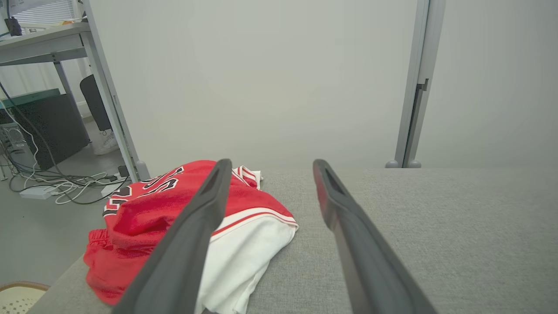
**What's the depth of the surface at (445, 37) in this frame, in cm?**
The surface at (445, 37) sits about 55.6 cm away.

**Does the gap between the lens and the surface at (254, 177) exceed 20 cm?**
yes

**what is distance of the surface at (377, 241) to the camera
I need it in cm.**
It's roughly 6.3 cm from the lens.

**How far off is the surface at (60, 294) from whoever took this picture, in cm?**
The depth is 23.6 cm.

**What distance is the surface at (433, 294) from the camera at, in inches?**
7.7 in or so.

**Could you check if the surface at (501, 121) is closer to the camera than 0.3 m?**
no

